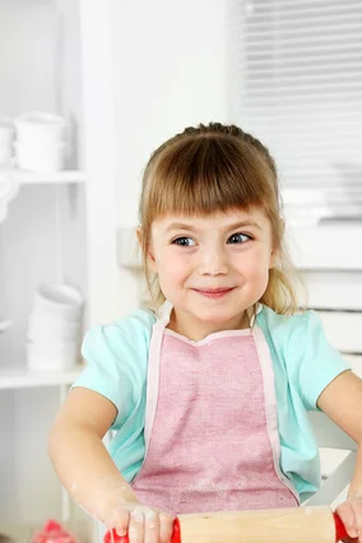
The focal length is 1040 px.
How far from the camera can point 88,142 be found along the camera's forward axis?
2361 mm

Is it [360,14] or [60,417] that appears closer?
[60,417]

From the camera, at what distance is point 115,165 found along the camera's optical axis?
2.36m

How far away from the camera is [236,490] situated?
1.33 meters

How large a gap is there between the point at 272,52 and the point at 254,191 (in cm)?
139

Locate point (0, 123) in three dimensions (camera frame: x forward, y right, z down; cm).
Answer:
(241, -42, -34)

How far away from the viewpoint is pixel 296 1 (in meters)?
2.58

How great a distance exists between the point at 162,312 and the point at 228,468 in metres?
0.25

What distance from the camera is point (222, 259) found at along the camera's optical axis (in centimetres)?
129

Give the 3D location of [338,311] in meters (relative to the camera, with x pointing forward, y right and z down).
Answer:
(2.37, 0.36, 0.09)

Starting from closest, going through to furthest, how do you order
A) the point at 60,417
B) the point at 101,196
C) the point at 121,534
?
the point at 121,534
the point at 60,417
the point at 101,196

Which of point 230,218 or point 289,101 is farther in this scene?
point 289,101

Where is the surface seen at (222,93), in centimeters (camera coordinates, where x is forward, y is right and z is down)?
(261, 10, -45)

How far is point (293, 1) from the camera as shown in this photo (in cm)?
258

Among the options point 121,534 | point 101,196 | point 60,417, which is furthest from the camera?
point 101,196

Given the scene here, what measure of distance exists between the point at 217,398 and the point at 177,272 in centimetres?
19

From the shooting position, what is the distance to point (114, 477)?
3.79ft

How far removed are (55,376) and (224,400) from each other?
106 centimetres

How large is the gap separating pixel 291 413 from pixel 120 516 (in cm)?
48

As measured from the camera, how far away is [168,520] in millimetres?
983

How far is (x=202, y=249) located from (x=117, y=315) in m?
1.14

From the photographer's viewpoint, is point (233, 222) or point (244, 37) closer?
point (233, 222)

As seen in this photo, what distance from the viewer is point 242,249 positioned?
4.30 ft
